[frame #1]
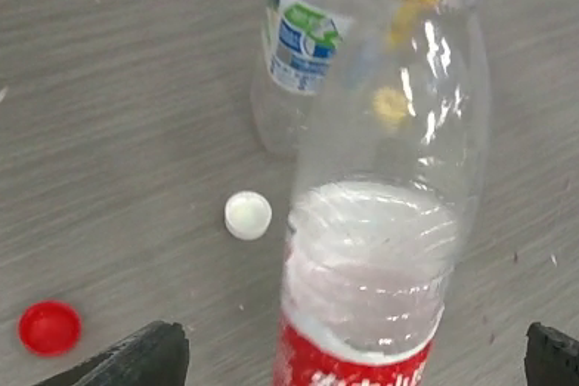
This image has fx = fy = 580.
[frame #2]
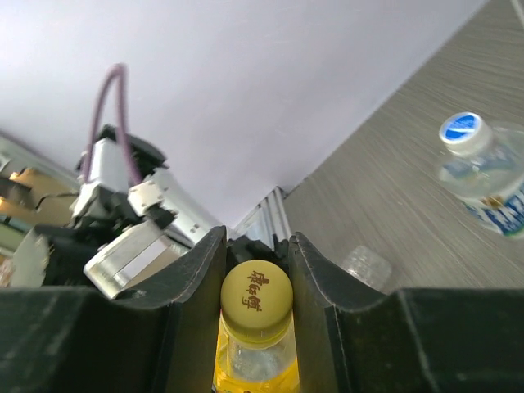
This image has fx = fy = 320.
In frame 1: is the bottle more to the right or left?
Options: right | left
right
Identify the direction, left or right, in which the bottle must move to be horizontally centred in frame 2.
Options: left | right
left
